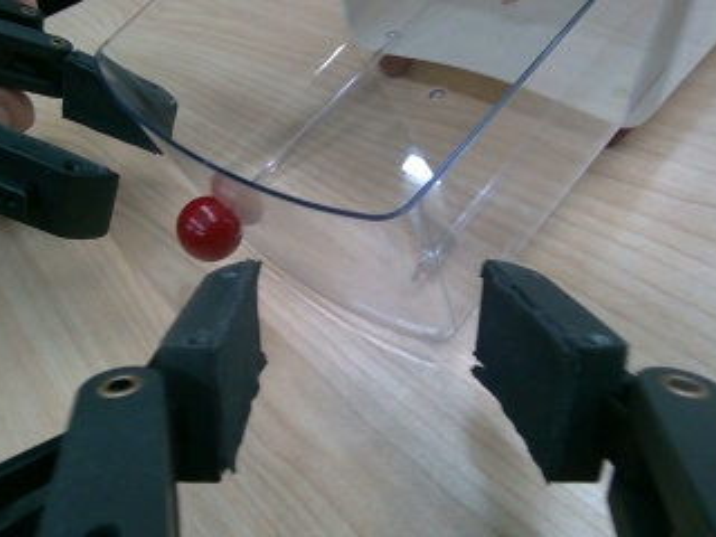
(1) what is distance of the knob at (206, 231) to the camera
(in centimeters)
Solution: about 10.9 centimeters
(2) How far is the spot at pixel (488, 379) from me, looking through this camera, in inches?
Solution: about 3.7 inches
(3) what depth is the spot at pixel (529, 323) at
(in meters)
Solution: about 0.078 meters
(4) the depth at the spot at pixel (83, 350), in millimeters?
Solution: about 146 millimeters
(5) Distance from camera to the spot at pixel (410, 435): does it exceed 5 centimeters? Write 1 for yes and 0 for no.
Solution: 1
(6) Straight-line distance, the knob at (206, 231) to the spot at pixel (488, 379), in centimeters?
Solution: about 6.8 centimeters
